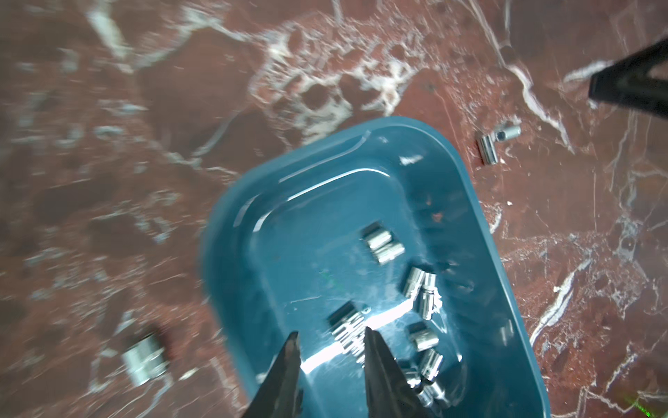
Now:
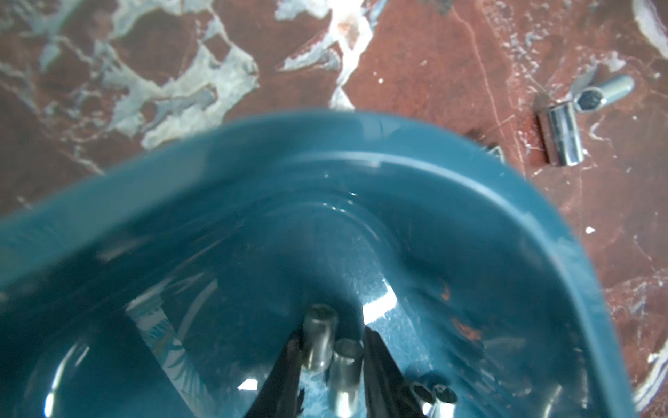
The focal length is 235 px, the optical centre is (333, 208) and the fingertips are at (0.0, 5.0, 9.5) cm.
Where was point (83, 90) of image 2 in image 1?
[286, 110]
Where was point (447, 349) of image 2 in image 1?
[431, 244]
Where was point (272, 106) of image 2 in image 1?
[357, 124]
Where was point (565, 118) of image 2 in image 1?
[487, 141]
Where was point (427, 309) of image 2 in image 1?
[422, 221]
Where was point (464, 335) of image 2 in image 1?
[436, 221]
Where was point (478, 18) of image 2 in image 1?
[447, 96]
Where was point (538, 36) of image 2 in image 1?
[476, 105]
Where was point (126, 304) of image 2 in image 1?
[289, 197]
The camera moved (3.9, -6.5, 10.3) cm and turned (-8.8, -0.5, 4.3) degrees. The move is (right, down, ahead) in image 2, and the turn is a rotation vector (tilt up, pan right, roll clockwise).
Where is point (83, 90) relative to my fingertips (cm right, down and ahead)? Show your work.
In image 1: (286, 110)
Lens distortion: small
Corrected for the turn = (286, 110) rotated by (8.8, 0.5, -4.3) degrees = (275, 69)
Shift in x = 275 - 83 = 192 px
Pixels from centre = 275 - 333 = -58 px
Depth = (focal length × move right - pixels from centre × move ahead) / shift = (235 × 3.9 - (-58) × 10.3) / 192 = (916.5 - (-597.4)) / 192 = 1513.9 / 192 = 7.9 cm
Right of the camera ≈ -8.4 cm
Down from the camera ≈ -3.7 cm
From the fingertips = (right, down, depth) - fingertips = (-8.4, -3.7, 7.9) - (0.0, 5.0, 9.5) = (-8.4, -8.7, -1.6) cm
Is that point where the fingertips would close? no
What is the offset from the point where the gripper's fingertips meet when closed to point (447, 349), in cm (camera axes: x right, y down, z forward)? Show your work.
In image 1: (431, 244)
Lens distortion: small
Corrected for the turn = (431, 244) rotated by (8.8, 0.5, -4.3) degrees = (434, 200)
Shift in y = 200 - 349 = -149 px
Pixels from centre = 200 - 208 = -8 px
Depth = (focal length × move down - pixels from centre × move ahead) / shift = (235 × (-6.5) - (-8) × 10.3) / (-149) = (-1527.5 - (-82.4)) / (-149) = -1445.1 / (-149) = 9.7 cm
Right of the camera ≈ 4.7 cm
Down from the camera ≈ 5.5 cm
From the fingertips = (right, down, depth) - fingertips = (4.7, 5.5, 9.7) - (0.0, 5.0, 9.5) = (4.7, 0.5, 0.2) cm
Is that point where the fingertips would close? maybe
